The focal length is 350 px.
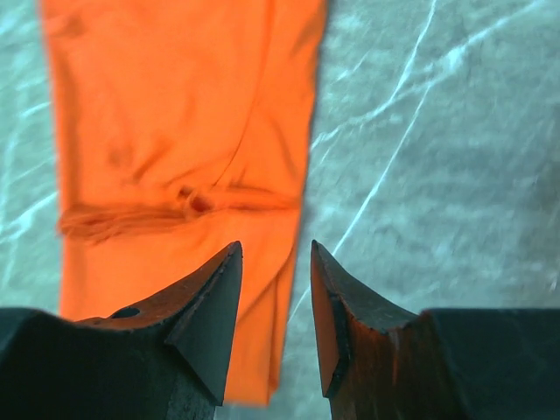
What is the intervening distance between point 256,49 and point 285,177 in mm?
93

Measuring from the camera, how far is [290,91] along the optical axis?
0.805ft

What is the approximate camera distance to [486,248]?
261 millimetres

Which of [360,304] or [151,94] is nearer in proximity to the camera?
[360,304]

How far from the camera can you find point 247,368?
0.29 m

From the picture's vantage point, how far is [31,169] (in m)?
0.30

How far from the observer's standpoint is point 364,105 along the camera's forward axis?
0.25m

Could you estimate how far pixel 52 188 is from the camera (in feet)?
1.00

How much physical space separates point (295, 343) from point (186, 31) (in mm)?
265

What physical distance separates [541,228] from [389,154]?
12.5 cm

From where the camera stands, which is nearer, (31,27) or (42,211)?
(31,27)

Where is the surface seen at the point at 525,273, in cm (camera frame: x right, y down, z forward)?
(18.3, 5.0, 26.1)

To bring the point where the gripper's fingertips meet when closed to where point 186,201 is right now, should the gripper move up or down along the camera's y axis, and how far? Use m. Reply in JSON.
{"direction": "up", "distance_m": 0.023}

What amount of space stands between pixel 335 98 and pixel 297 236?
11.1 centimetres

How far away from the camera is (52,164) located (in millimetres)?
300

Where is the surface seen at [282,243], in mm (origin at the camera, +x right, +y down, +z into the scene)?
(-4, 26, 256)

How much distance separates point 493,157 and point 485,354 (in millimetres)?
258

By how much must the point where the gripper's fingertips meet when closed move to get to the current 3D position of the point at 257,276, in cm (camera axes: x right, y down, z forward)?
(-1.7, 3.4, 11.4)

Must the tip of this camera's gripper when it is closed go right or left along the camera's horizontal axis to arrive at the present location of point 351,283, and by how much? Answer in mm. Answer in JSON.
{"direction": "right", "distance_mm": 24}

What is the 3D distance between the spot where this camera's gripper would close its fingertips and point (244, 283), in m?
0.12

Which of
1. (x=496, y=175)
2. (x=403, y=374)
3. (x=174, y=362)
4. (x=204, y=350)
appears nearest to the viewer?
(x=403, y=374)

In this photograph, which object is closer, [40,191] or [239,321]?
[239,321]

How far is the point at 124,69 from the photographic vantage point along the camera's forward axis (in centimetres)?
26.2

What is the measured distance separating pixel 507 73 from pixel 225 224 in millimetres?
225

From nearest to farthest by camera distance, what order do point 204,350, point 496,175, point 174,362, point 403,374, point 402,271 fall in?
point 403,374
point 174,362
point 204,350
point 496,175
point 402,271

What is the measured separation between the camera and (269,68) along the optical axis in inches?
9.54

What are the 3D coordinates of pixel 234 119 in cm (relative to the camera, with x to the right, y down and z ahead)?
(-3.8, -6.5, 25.0)
